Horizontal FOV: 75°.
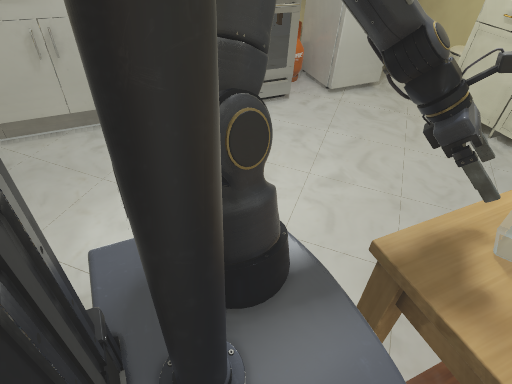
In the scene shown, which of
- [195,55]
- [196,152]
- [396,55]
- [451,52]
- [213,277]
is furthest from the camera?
[451,52]

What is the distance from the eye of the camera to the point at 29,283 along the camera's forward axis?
178 mm

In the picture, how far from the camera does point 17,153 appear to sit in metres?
2.137

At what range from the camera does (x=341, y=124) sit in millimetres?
2597

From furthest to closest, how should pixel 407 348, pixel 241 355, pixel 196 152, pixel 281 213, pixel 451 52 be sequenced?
pixel 451 52
pixel 281 213
pixel 407 348
pixel 241 355
pixel 196 152

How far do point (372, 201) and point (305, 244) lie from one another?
544mm

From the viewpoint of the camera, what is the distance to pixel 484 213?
0.629 meters

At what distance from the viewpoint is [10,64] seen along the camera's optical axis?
1.943 metres

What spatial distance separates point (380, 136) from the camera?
8.158ft

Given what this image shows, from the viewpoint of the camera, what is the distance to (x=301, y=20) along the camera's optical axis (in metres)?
3.147

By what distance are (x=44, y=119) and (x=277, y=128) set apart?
1.614 m

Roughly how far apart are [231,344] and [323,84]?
2993 millimetres

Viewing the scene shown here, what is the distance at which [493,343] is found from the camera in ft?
1.443

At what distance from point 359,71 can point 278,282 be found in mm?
2959

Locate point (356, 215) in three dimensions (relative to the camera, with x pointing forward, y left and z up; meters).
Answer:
(1.842, -0.554, -0.130)

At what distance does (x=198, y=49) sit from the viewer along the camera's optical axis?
0.385 feet

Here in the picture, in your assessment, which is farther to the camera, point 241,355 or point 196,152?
point 241,355

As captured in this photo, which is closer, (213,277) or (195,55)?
(195,55)

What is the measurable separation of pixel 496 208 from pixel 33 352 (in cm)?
74.6

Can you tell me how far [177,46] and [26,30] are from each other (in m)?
2.335

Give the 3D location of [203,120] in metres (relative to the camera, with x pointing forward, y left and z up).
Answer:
(0.136, 0.021, 0.029)

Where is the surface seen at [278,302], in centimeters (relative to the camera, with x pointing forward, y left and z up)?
(42.7, -2.9, -14.1)
